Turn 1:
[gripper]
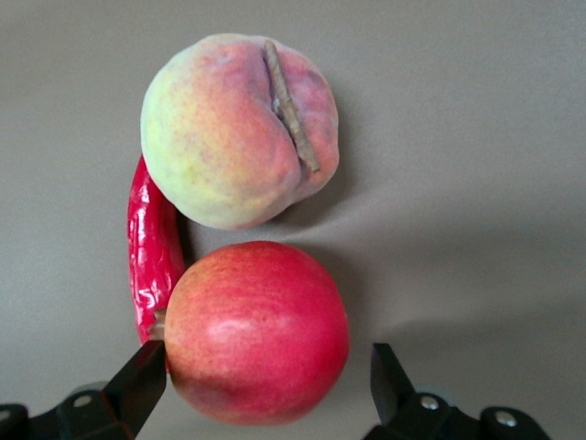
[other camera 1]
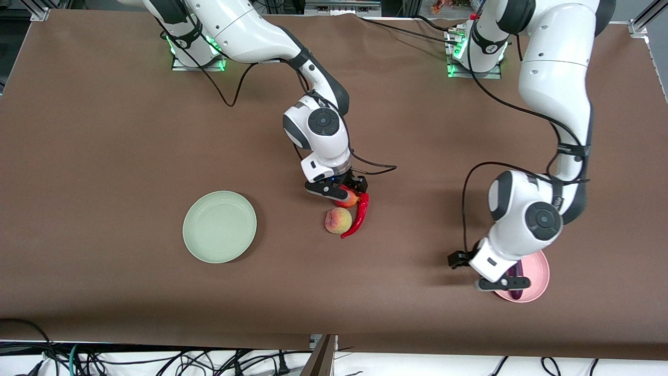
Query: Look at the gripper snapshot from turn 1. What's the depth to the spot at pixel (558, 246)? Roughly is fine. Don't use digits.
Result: Sixteen centimetres.
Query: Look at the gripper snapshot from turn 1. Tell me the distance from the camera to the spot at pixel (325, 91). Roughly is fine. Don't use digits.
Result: Fourteen centimetres.
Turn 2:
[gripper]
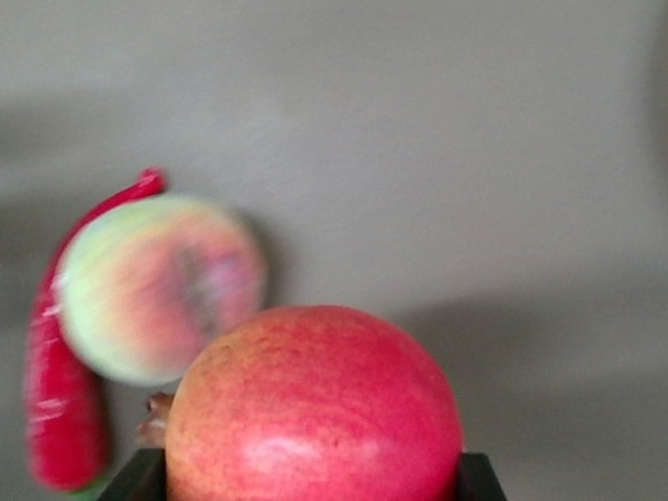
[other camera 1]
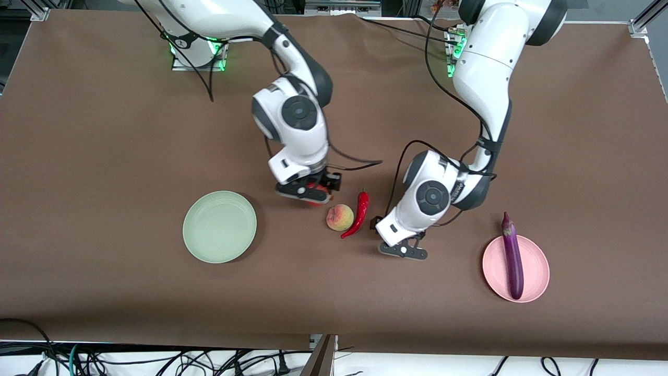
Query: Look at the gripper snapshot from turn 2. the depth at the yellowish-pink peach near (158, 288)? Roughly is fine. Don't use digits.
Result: Twenty-three centimetres.
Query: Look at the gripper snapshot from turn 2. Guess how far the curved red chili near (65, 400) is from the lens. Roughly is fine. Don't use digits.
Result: Twenty-eight centimetres.
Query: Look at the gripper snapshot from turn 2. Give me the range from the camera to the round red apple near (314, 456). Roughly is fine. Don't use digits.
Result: Twelve centimetres.
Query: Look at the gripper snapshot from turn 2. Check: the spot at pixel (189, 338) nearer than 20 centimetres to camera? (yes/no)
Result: No.
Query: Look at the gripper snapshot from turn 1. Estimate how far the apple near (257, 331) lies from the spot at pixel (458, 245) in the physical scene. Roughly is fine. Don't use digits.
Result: Eleven centimetres.
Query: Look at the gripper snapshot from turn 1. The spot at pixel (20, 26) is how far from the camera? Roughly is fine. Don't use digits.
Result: Twenty-one centimetres.
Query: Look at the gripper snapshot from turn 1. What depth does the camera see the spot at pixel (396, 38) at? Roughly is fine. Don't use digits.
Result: Seventeen centimetres.
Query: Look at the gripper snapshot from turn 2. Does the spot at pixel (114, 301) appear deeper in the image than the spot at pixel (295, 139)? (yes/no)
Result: No.
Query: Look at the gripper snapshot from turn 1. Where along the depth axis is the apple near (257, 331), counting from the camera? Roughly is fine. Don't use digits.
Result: Twelve centimetres.
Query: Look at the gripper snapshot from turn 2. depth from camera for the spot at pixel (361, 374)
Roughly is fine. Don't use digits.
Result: Thirteen centimetres.
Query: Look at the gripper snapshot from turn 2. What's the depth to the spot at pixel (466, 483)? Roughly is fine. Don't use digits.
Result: Thirteen centimetres.
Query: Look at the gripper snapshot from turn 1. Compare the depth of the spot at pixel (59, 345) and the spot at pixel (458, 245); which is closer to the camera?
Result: The spot at pixel (458, 245).
